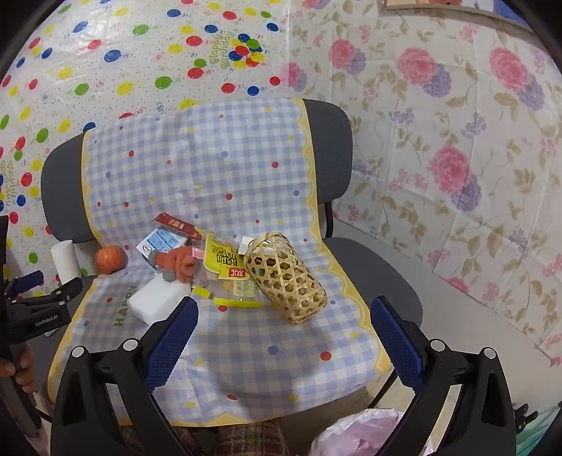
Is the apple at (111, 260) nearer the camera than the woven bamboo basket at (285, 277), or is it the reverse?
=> The woven bamboo basket
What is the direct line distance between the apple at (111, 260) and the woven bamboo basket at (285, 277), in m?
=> ~0.419 meters
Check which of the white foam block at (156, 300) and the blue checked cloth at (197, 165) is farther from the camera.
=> The blue checked cloth
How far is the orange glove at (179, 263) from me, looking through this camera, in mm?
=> ~347 millimeters
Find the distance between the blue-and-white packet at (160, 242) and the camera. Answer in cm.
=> ~39.8 centimeters
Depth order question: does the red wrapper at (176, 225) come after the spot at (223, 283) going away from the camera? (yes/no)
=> Yes
